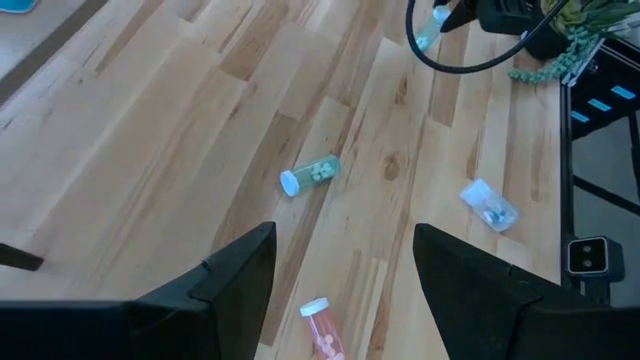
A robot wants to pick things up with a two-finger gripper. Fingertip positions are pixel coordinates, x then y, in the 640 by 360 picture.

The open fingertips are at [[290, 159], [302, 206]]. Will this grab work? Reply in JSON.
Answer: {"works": true}

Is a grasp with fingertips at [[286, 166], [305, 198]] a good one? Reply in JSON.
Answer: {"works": true}

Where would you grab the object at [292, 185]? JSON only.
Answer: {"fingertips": [[280, 197], [339, 155]]}

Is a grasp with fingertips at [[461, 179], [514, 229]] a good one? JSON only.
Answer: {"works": true}

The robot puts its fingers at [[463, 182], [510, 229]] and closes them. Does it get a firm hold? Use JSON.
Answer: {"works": true}

